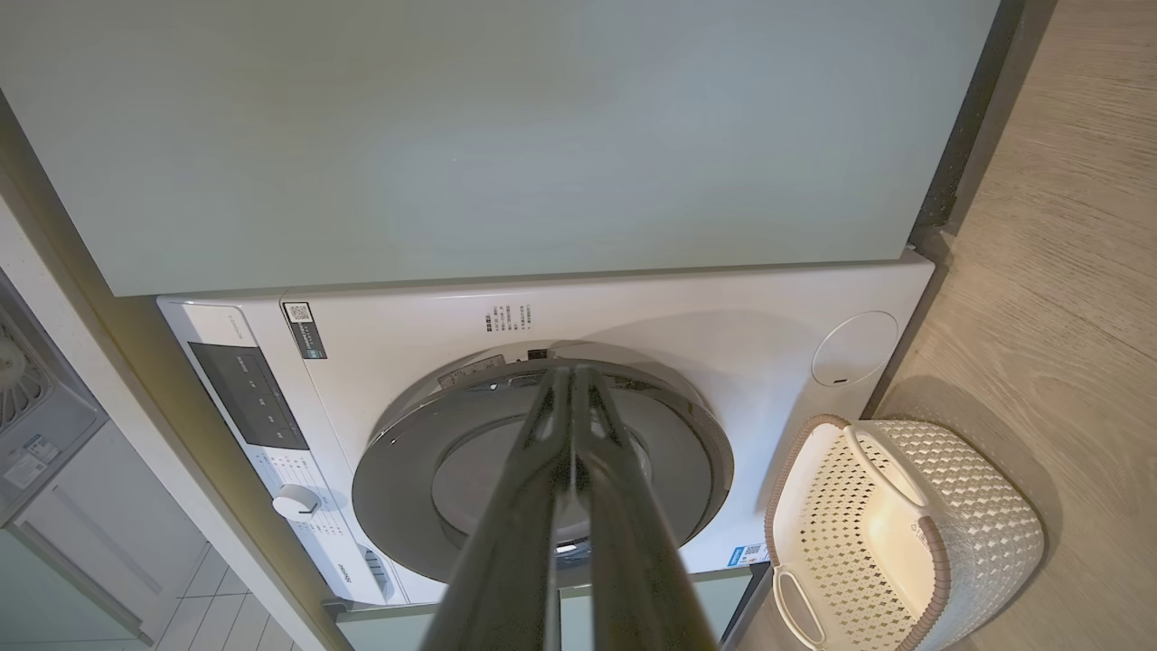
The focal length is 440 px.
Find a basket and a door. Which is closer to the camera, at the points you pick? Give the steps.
Basket: pixel (976, 505), depth ≈ 38.1 cm
Door: pixel (434, 470), depth ≈ 52.7 cm
Depths: 38.1 < 52.7
Answer: basket
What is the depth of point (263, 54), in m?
0.293
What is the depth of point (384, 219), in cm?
36.4
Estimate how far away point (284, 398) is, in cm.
45.2
